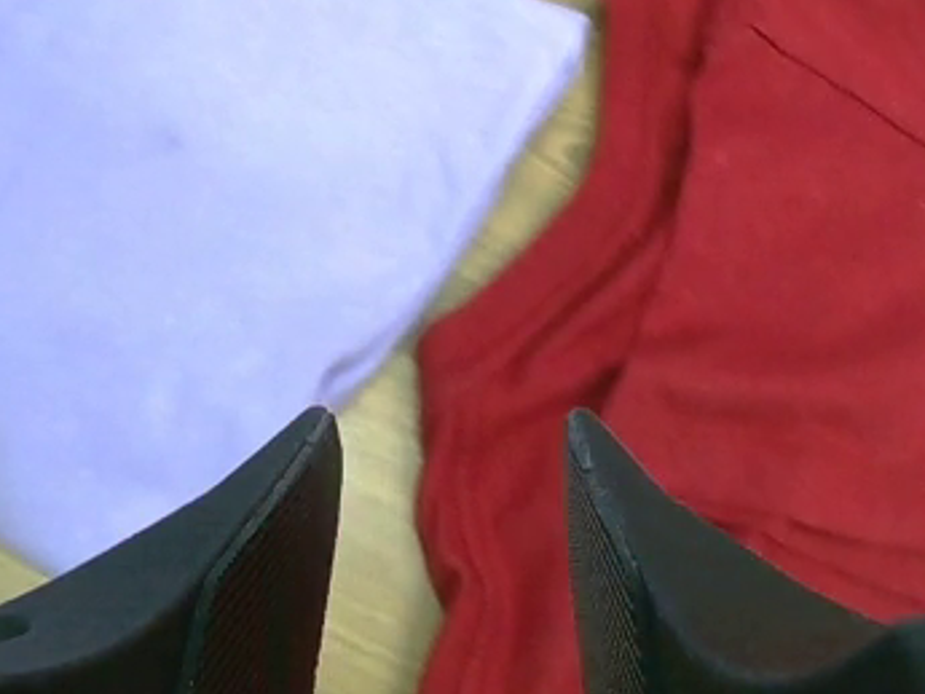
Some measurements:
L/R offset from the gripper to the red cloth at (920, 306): Right: 156 millimeters.
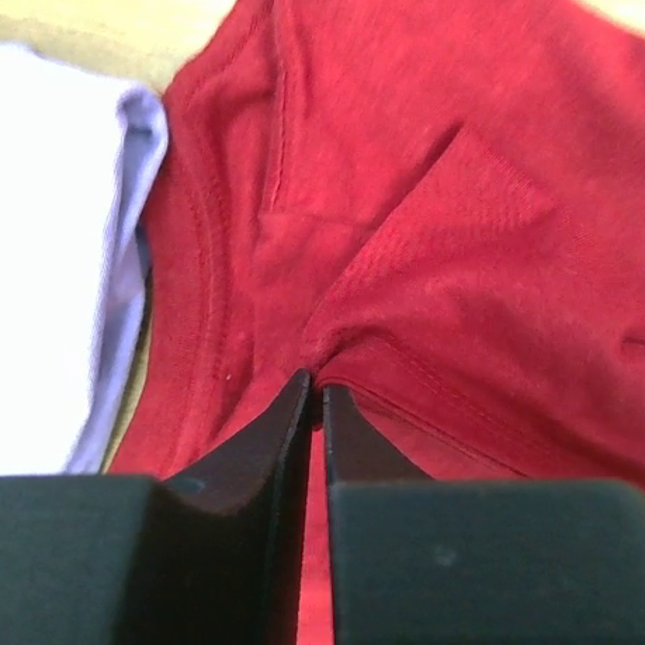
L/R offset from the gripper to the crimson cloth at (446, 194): Right: 36 millimeters.
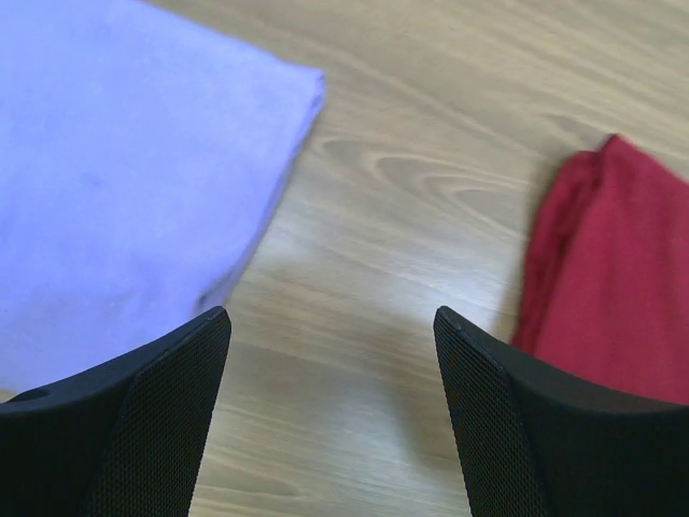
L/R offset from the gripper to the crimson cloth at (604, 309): Right: 184 millimeters.
